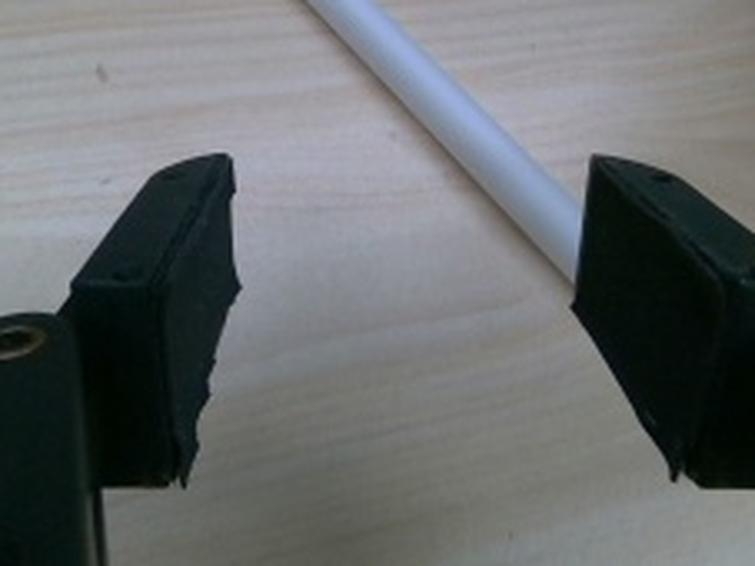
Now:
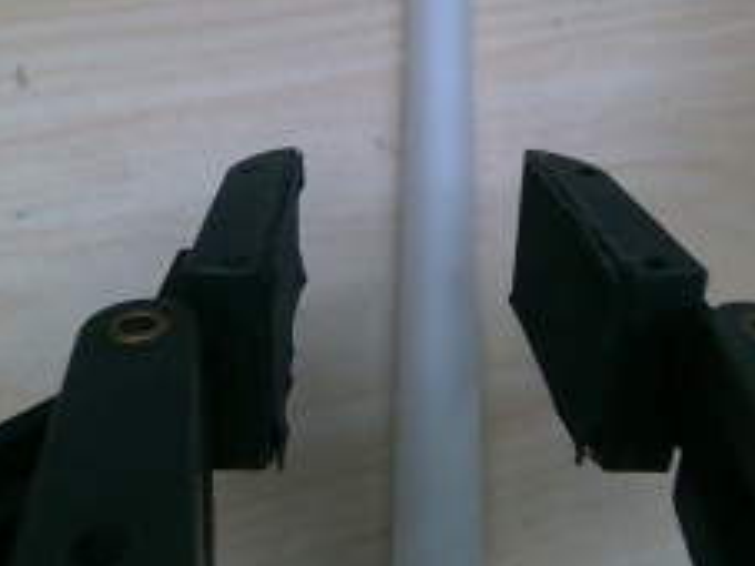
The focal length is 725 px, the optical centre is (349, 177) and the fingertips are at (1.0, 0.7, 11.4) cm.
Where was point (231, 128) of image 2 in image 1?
[274, 119]
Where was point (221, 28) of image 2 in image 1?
[264, 40]
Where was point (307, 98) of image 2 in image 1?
[335, 98]
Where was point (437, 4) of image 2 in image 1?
[439, 29]
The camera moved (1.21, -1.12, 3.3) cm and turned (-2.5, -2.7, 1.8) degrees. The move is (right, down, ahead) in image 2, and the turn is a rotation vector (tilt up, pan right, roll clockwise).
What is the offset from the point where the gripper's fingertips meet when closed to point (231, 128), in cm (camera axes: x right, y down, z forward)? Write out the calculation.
Match in image 1: (274, 119)
Lens distortion: small
Corrected for the turn = (274, 119) rotated by (2.5, 2.7, -1.8) degrees = (306, 89)
Shift in x = 306 - 231 = 75 px
Pixels from centre = 306 - 349 = -43 px
Depth = (focal length · move right - pixels from centre · move ahead) / shift = (725 · 1.21 - (-43) · 3.3) / 75 = (877.25 - (-141.9)) / 75 = 1019.15 / 75 = 13.6 cm
Right of the camera = (x - centre x) · depth / focal length = (231 - 349) · 13.6 / 725 = -2.2 cm
Down from the camera = (y - centre y) · depth / focal length = (128 - 177) · 13.6 / 725 = -0.9 cm
From the fingertips = (right, down, depth) - fingertips = (-2.2, -0.9, 13.6) - (1.0, 0.7, 11.4) = (-3.2, -1.6, 2.2) cm
Would the fingertips close on that exact spot? no
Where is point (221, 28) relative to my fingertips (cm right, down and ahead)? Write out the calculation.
Match in image 1: (264, 40)
Lens distortion: small
Corrected for the turn = (264, 40) rotated by (2.5, 2.7, -1.8) degrees = (293, 10)
Shift in x = 293 - 221 = 72 px
Pixels from centre = 293 - 349 = -56 px
Depth = (focal length · move right - pixels from centre · move ahead) / shift = (725 · 1.21 - (-56) · 3.3) / 72 = (877.25 - (-184.8)) / 72 = 1062.05 / 72 = 14.8 cm
Right of the camera = (x - centre x) · depth / focal length = (221 - 349) · 14.8 / 725 = -2.6 cm
Down from the camera = (y - centre y) · depth / focal length = (28 - 177) · 14.8 / 725 = -3.0 cm
From the fingertips = (right, down, depth) - fingertips = (-2.6, -3.0, 14.8) - (1.0, 0.7, 11.4) = (-3.6, -3.7, 3.4) cm
Would the fingertips close on that exact spot? no
